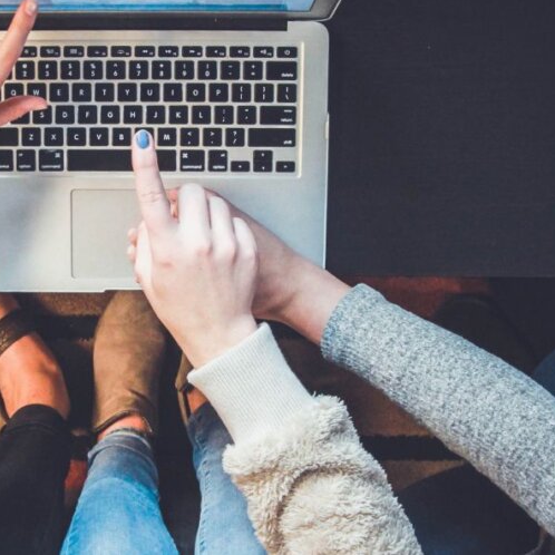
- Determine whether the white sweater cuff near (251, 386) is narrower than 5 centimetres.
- no
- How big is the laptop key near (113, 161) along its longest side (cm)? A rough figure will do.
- 9 centimetres
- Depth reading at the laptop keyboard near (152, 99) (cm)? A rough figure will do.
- 80 centimetres
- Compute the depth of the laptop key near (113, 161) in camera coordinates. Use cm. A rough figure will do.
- 80 centimetres
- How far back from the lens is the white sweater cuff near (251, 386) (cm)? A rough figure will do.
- 74 centimetres
